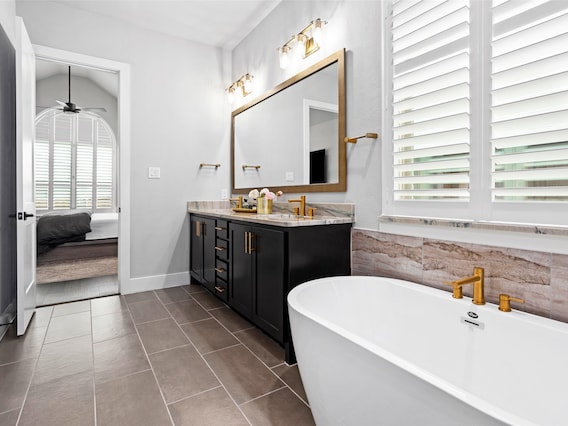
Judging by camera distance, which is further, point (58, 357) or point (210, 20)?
point (210, 20)

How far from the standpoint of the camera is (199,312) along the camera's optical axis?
2791 millimetres

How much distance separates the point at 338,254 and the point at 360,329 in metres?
0.54

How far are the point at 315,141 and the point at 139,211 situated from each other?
2.05 metres

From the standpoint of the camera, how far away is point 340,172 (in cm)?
228

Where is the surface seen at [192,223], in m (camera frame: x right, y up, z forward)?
(-1.00, -0.12, 3.61)

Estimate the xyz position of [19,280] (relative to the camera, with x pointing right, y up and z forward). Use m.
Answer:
(-1.80, -0.46, 2.29)

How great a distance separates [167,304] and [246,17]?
2.86 meters

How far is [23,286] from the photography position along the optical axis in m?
2.32

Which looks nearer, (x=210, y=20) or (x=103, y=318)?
(x=103, y=318)

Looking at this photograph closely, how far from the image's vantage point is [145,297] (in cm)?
325

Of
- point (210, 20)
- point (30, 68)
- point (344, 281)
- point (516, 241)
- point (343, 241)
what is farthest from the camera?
point (210, 20)

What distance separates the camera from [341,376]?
3.56 feet

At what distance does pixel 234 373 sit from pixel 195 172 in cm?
244

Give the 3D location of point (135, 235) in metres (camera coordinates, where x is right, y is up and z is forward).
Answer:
(-1.53, -0.23, 3.42)

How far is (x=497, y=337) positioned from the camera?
4.12 ft

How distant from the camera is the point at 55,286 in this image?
3546 mm

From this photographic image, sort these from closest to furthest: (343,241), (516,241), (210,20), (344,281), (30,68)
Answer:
(516,241) → (344,281) → (343,241) → (30,68) → (210,20)

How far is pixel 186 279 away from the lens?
3710 mm

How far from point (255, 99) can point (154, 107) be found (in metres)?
1.08

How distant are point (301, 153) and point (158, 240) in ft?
6.24

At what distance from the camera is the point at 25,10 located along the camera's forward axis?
2938 mm

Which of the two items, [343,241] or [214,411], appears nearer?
[214,411]
